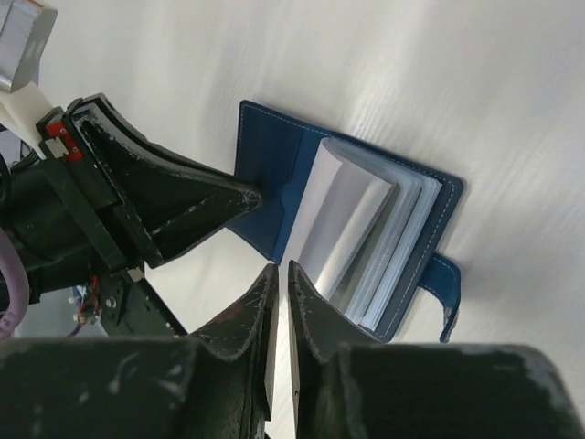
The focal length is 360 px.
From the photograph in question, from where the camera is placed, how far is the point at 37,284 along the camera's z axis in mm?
412

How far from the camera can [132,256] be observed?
21.0 centimetres

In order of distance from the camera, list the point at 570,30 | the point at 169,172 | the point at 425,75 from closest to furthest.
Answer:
the point at 570,30 → the point at 425,75 → the point at 169,172

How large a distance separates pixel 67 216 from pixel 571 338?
0.836ft

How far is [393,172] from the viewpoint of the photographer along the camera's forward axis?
0.19m

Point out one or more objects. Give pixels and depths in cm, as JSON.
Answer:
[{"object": "pale silvery credit card", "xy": [338, 215], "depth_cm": 20.6}, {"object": "dark blue card holder", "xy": [270, 160], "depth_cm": 25.3}]

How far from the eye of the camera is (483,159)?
0.17m

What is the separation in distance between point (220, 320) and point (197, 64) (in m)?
0.27

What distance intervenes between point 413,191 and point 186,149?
0.21m

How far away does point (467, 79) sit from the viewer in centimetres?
17.1

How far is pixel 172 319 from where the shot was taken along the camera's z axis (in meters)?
0.37

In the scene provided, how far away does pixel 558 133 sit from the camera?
15.2cm

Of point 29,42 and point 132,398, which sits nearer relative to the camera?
point 132,398

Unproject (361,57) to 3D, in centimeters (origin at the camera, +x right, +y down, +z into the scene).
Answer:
(4.0, -9.5, 20.4)

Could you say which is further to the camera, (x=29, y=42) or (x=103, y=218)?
(x=103, y=218)

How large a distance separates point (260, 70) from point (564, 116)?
0.18 meters

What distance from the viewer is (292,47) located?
233 mm

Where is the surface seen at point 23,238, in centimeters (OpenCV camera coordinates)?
(-14.5, 0.8, 19.0)
